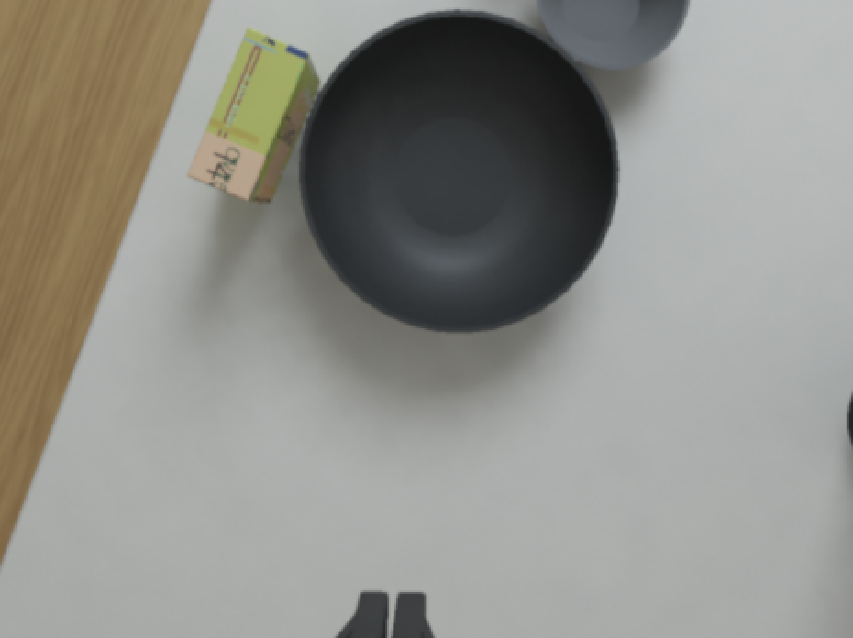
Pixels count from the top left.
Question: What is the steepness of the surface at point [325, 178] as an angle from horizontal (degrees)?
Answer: 57°

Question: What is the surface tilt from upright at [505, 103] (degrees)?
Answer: 58°

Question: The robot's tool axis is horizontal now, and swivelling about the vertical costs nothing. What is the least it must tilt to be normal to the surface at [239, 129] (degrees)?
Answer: 90°

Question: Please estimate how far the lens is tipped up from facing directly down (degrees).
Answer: 8°

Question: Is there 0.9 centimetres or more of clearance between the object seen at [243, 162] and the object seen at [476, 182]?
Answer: Nope

